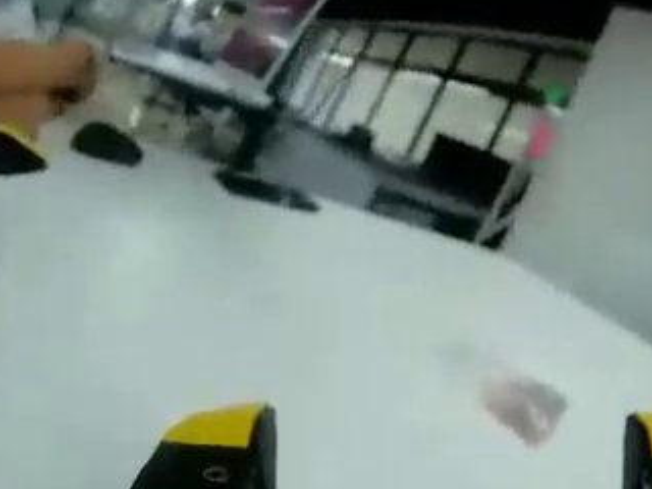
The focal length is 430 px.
<question>What's the 3D distance pixel <581, 131> to pixel <82, 349>?</question>
<answer>about 12.7 feet</answer>
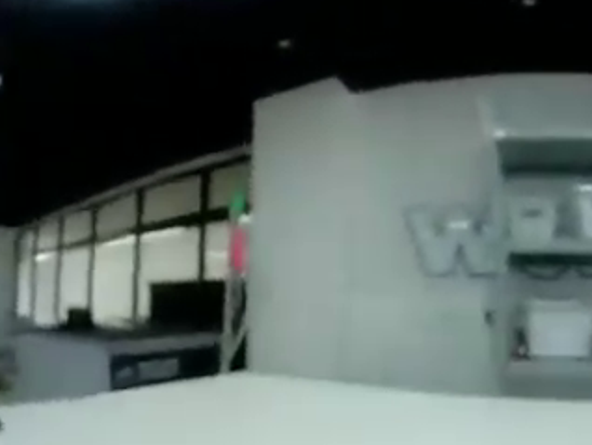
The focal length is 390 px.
<question>What's the 3D distance pixel <544, 393> to pixel <362, 269>?</question>
<answer>about 5.9 feet</answer>
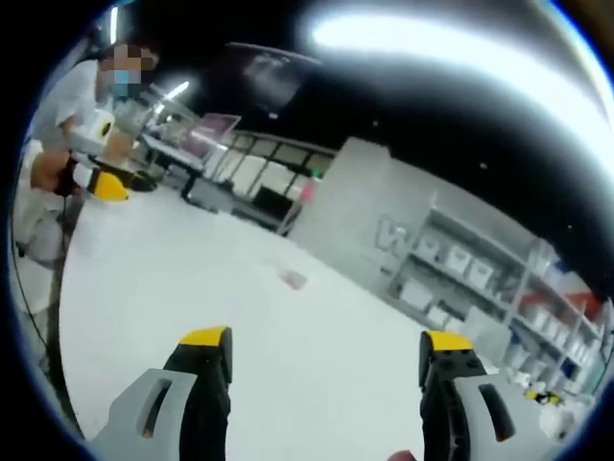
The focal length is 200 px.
<question>What's the 3D distance pixel <376, 259> to pixel <451, 254>?</question>
<answer>about 4.7 feet</answer>
